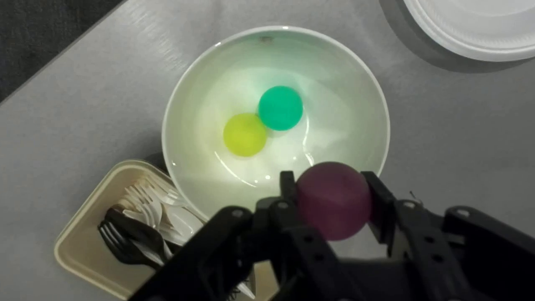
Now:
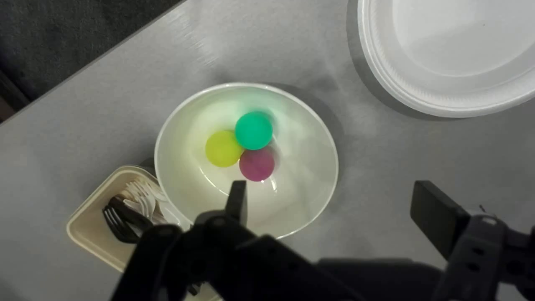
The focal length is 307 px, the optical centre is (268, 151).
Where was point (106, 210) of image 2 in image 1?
[102, 227]
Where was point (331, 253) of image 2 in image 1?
[371, 248]
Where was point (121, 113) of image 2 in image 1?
[114, 101]
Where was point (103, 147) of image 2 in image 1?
[94, 147]
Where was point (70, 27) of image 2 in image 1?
[47, 54]
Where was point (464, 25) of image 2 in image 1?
out of view
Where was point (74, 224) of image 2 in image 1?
[63, 246]
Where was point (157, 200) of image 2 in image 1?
[164, 205]
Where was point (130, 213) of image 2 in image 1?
[132, 226]
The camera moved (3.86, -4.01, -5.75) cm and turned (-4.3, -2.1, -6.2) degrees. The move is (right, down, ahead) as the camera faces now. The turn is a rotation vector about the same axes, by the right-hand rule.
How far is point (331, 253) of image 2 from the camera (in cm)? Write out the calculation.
Match in image 1: (371, 248)
Lens distortion: small
Corrected for the turn = (371, 248) rotated by (4.3, 2.1, 6.2) degrees = (371, 235)
Parallax in x = 371 − 331 = 40 px
Pixels from centre = 371 − 268 = 103 px
Depth = (focal length × move right − pixels from centre × move ahead) ÷ parallax = (307 × 3.86 − 103 × (-5.75)) ÷ 40 = (1185.02 − (-592.25)) ÷ 40 = 1777.27 ÷ 40 = 44.4 cm
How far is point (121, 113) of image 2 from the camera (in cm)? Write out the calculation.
Match in image 1: (114, 101)
Lens distortion: small
Corrected for the turn = (114, 101) rotated by (4.3, 2.1, 6.2) degrees = (133, 62)
Parallax in y = 62 − 113 = -51 px
Pixels from centre = 62 − 151 = -89 px
Depth = (focal length × move down − pixels from centre × move ahead) ÷ parallax = (307 × (-4.01) − (-89) × (-5.75)) ÷ (-51) = (-1231.07 − 511.75) ÷ (-51) = -1742.82 ÷ (-51) = 34.2 cm
